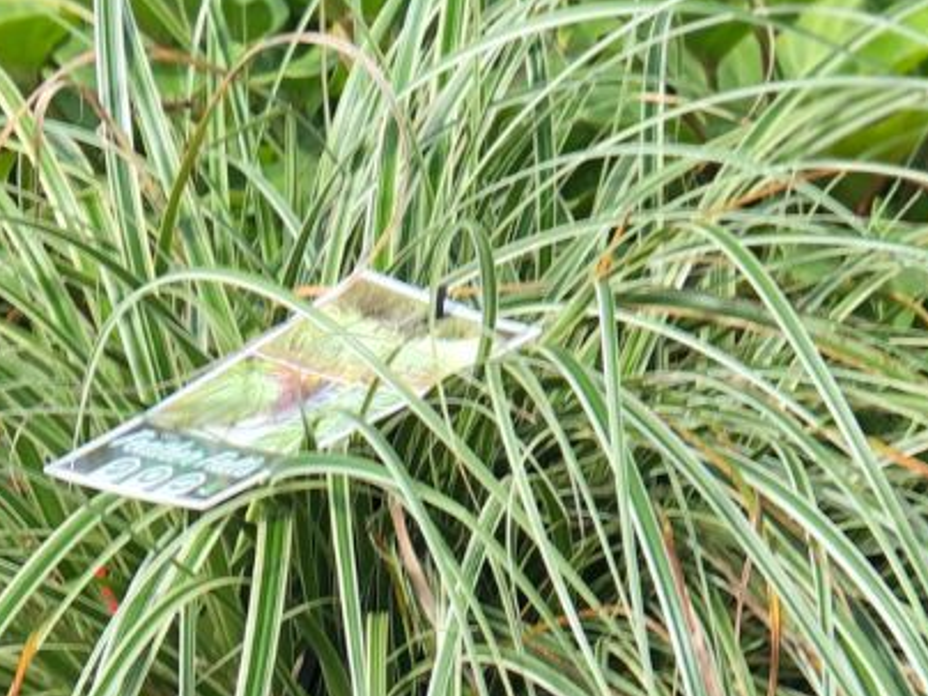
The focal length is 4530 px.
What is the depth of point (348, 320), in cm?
102.3
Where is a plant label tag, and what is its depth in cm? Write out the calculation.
Location: (288, 391)
Endpoints: (79, 488), (527, 327)
Apparent size = √((527 - 79)² + (488 - 327)²) = 476 px
Actual size ≈ 10.5 cm
Depth = focal length × actual size / apparent size = 4530 × 10.5 / 476 = 99.9 cm
